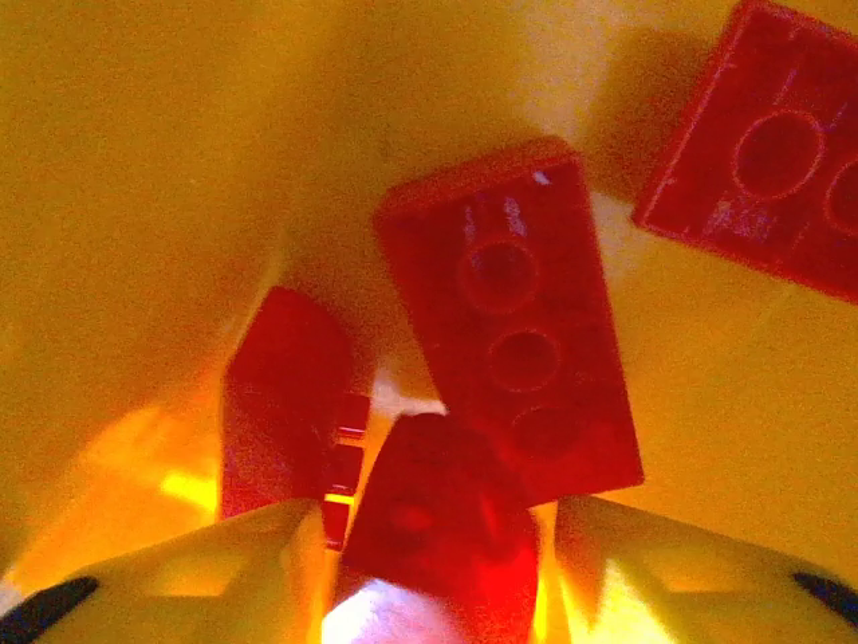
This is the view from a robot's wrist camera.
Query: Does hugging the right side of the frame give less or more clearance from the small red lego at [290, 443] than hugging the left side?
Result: more
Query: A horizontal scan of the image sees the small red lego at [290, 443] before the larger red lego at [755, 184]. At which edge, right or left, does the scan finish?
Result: right
